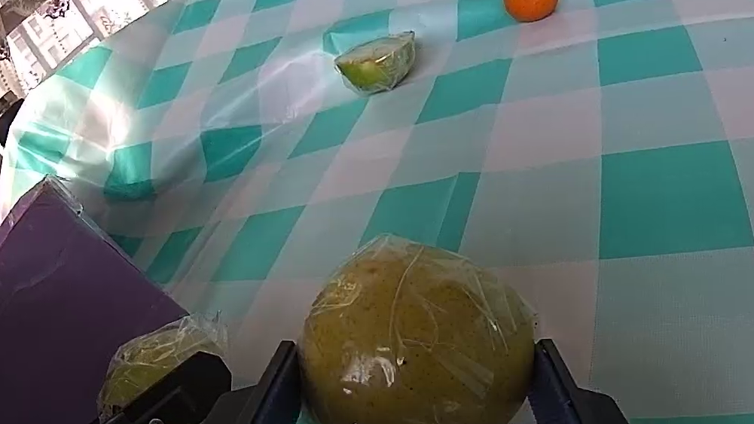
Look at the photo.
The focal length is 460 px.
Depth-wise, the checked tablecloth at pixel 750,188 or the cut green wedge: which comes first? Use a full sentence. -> Looking at the checked tablecloth and the cut green wedge, what sits nearer the lens is the checked tablecloth.
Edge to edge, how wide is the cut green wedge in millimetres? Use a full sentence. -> Measured across, the cut green wedge comes to 56 millimetres.
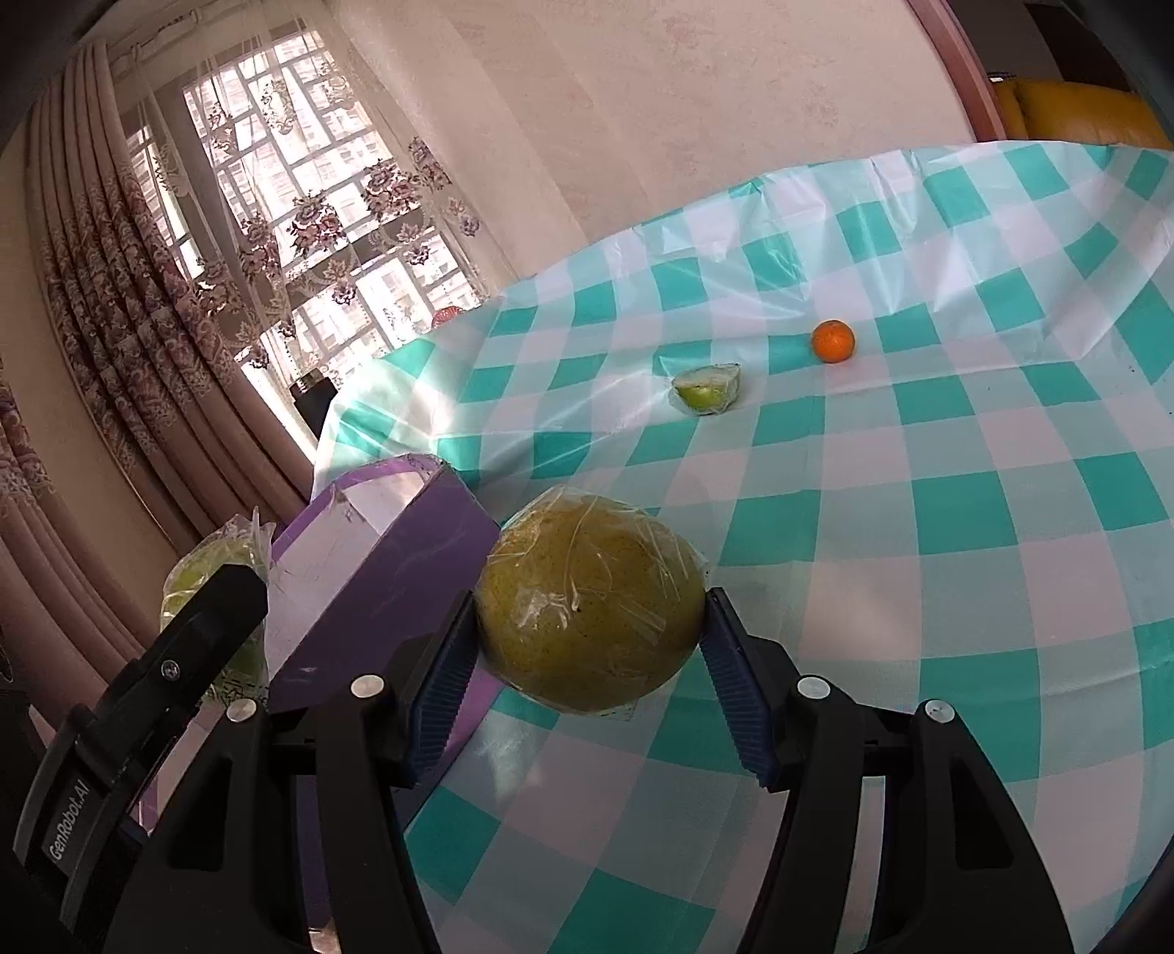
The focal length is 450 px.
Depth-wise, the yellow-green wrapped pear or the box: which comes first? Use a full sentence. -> Looking at the yellow-green wrapped pear and the box, what sits nearer the lens is the yellow-green wrapped pear.
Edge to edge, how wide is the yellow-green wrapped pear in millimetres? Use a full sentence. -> Measured across, the yellow-green wrapped pear comes to 57 millimetres.
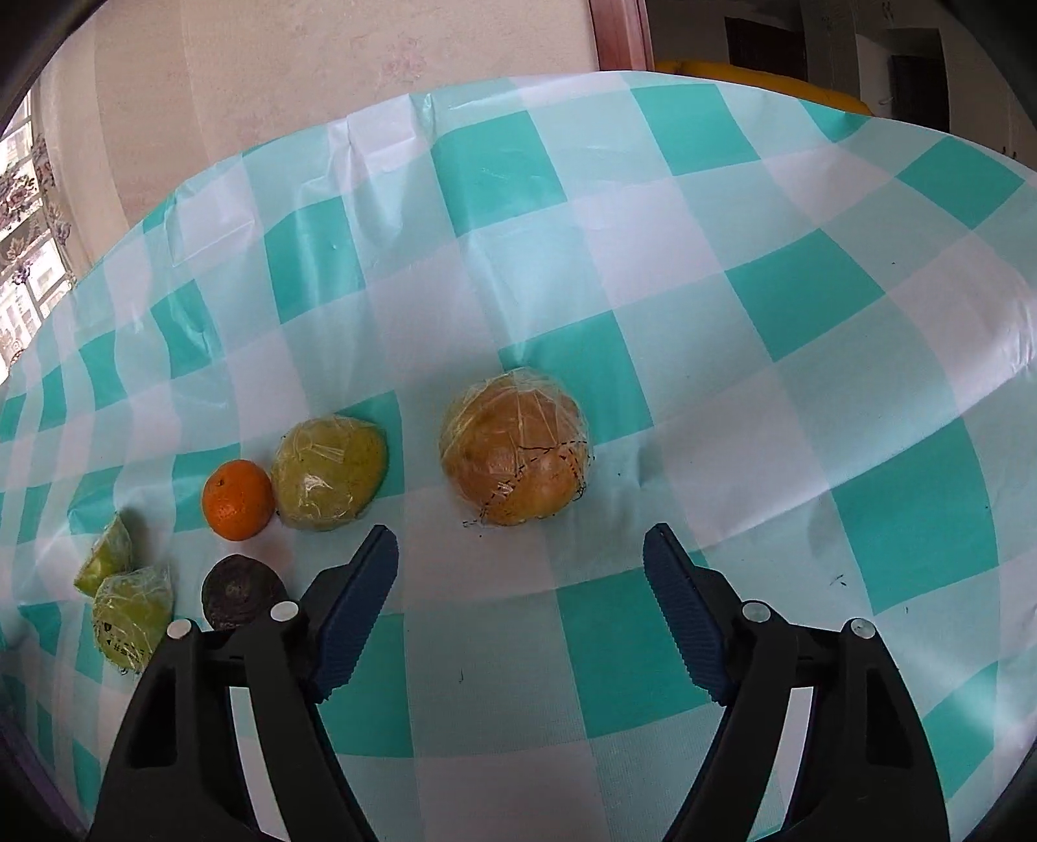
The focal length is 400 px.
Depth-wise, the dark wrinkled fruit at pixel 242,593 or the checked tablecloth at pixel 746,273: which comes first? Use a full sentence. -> Looking at the dark wrinkled fruit at pixel 242,593 and the checked tablecloth, what sits nearer the lens is the dark wrinkled fruit.
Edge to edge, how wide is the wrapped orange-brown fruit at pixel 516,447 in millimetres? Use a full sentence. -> Measured across, the wrapped orange-brown fruit at pixel 516,447 comes to 57 millimetres.
